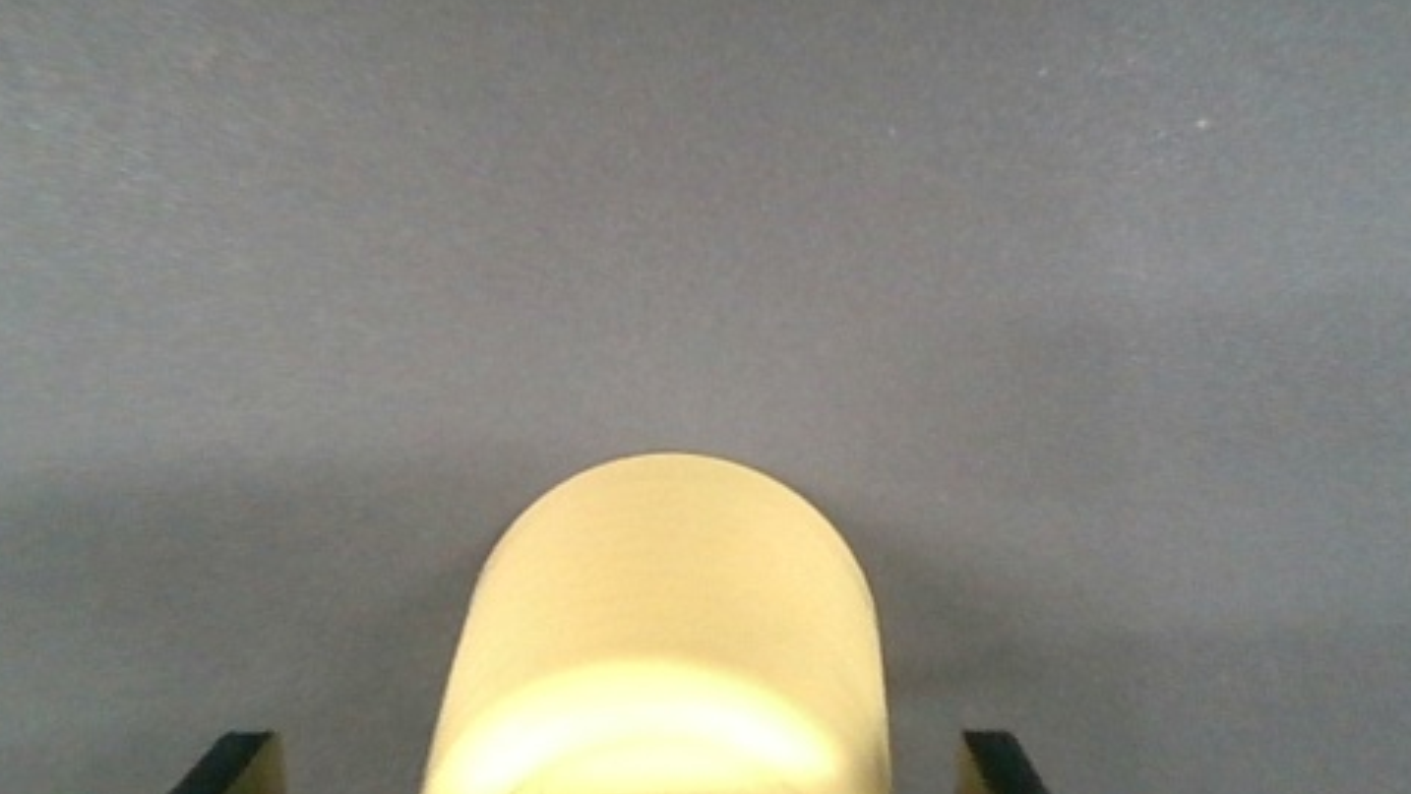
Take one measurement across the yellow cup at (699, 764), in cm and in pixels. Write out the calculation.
True size ≈ 5.5 cm
Opposite edges: (429, 764), (887, 764)
Apparent size = 887 - 429 = 458 px
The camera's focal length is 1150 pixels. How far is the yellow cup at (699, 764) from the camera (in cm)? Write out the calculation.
Distance = focal length · true size / apparent size = 1150 · 5.5 / 458 = 13.8 cm
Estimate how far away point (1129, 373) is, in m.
0.204
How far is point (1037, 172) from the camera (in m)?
0.200
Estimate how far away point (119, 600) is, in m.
0.207
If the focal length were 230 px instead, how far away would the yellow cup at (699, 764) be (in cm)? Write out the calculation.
Distance = focal length · true size / apparent size = 230 · 5.5 / 458 = 2.8 cm
